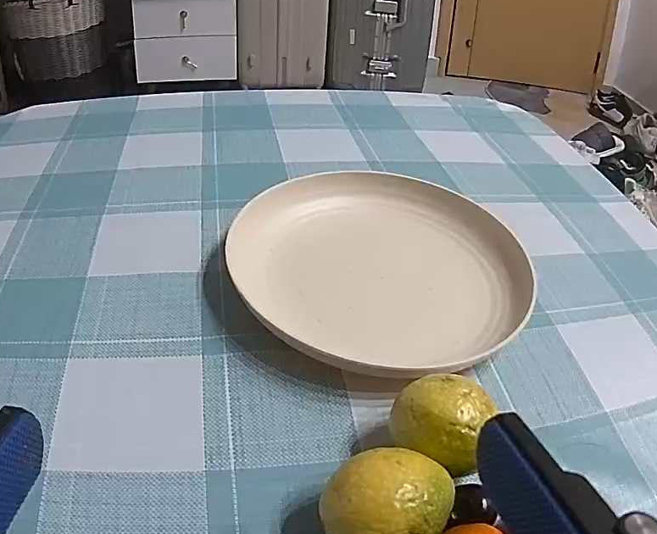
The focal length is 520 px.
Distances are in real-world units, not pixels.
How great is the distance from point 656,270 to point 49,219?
0.51 meters

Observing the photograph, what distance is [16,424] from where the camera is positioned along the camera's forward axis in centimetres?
9.1

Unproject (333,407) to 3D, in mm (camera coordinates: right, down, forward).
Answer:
(4, 71, 260)

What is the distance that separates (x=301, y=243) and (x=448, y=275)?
4.05 inches

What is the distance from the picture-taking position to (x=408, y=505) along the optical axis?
17.6cm

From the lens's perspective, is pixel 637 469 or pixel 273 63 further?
pixel 273 63

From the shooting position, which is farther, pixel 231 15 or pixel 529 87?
pixel 529 87

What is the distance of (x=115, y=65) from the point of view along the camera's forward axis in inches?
66.40

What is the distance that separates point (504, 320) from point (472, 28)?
2.30 m

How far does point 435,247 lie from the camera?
14.64 inches

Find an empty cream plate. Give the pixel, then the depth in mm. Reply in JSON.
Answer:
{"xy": [381, 274], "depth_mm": 343}

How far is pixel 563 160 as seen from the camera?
21.21 inches

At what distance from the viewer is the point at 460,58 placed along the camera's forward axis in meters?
2.30

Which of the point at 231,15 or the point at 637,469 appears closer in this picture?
the point at 637,469

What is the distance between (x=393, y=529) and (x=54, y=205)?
35.4cm

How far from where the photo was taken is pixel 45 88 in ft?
5.11

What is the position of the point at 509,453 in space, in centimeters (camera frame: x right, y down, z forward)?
(3.9, 3.9, 10.1)

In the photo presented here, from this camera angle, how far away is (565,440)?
0.25 metres
